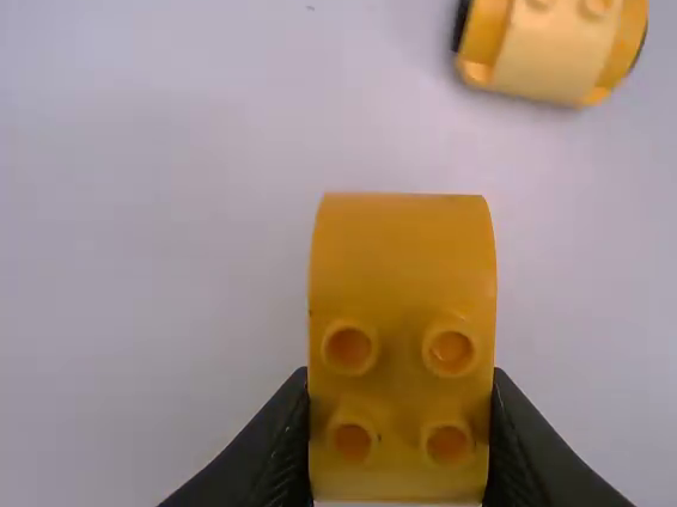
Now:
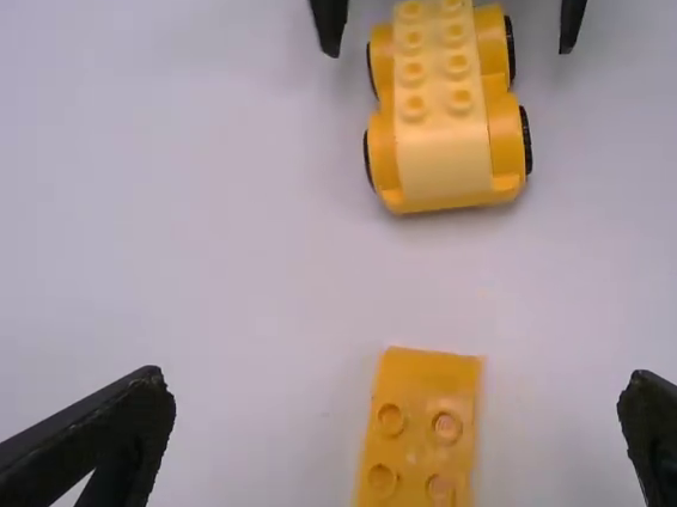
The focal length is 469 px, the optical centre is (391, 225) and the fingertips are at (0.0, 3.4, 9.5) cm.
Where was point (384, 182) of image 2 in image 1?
[474, 53]
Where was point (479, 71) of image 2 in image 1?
out of view
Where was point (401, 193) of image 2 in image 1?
[490, 74]
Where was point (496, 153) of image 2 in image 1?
[604, 67]
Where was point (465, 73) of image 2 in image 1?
out of view
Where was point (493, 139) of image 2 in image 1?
[611, 55]
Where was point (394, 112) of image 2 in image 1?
out of view
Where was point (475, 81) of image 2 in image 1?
out of view
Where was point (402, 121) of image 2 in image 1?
[525, 1]
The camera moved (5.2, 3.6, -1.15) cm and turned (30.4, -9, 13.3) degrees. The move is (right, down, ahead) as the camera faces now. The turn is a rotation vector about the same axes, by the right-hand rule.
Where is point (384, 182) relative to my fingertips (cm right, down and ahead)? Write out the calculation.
In image 1: (474, 53)
Lens distortion: small
With the camera's turn undone = (474, 53) rotated by (-30.4, 9, -13.3) degrees = (534, 284)
Shift in x = 534 - 384 = 150 px
Pixels from centre = 534 - 391 = 143 px
Depth = (focal length · move right - pixels from centre · move ahead) / shift = (469 · 5.2 - 143 · (-1.15)) / 150 = (2438.8 - (-164.45)) / 150 = 2603.25 / 150 = 17.4 cm
Right of the camera = (x - centre x) · depth / focal length = (384 - 391) · 17.4 / 469 = -0.3 cm
Down from the camera = (y - centre y) · depth / focal length = (182 - 225) · 17.4 / 469 = -1.6 cm
From the fingertips = (right, down, depth) - fingertips = (-0.3, -1.6, 17.4) - (0.0, 3.4, 9.5) = (-0.3, -5.0, 7.9) cm
Is that point where the fingertips would close? no
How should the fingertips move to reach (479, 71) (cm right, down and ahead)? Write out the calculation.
In image 1: out of view, so can't triangulate
Depth ≈ 16.2 cm
Right of the camera = (x - centre x) · depth / focal length = (479 - 391) · 16.2 / 469 = 3.0 cm
Down from the camera = (y - centre y) · depth / focal length = (71 - 225) · 16.2 / 469 = -5.3 cm
From the fingertips = (right, down, depth) - fingertips = (3.0, -5.3, 16.2) - (0.0, 3.4, 9.5) = (3.0, -8.7, 6.7) cm
Is that point where the fingertips would close? no
